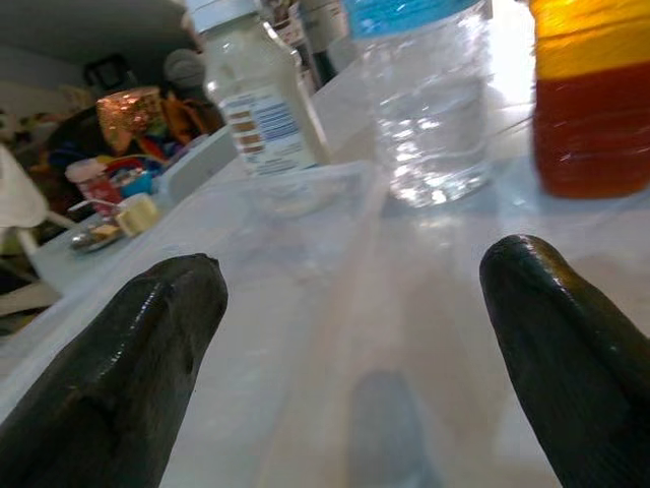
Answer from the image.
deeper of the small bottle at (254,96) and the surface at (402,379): The small bottle at (254,96).
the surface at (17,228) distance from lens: 1.240 m.
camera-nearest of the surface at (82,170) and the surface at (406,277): The surface at (406,277).
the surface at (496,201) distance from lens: 0.221 m.
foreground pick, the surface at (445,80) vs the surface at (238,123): The surface at (445,80).
